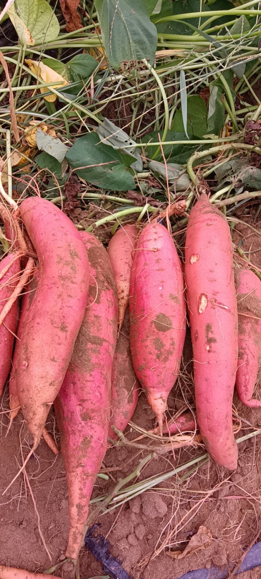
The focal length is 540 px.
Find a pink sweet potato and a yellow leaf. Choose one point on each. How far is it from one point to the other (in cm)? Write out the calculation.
Pink sweet potato: at (89, 391), depth: about 43.8 cm
Yellow leaf: at (46, 77), depth: about 53.5 cm
Difference across the image: about 29.9 cm
Depth difference = 53.5 - 43.8 = 9.7 cm
Total distance = sqrt(difference across the image^2 + depth difference^2) = sqrt(29.9^2 + 9.7^2) = 31.4 cm
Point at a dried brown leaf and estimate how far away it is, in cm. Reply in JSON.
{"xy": [193, 543], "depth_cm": 47.3}
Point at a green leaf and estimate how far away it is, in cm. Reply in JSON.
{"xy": [183, 101], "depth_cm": 51.4}
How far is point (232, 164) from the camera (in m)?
0.534
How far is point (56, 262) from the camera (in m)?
0.439
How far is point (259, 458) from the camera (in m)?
0.499
